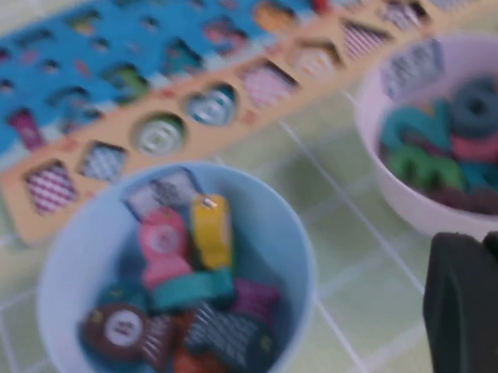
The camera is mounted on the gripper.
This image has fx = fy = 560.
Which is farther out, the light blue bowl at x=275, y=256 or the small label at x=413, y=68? The small label
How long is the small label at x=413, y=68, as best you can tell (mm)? 38 mm
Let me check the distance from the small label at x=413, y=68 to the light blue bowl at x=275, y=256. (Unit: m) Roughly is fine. 0.14 m
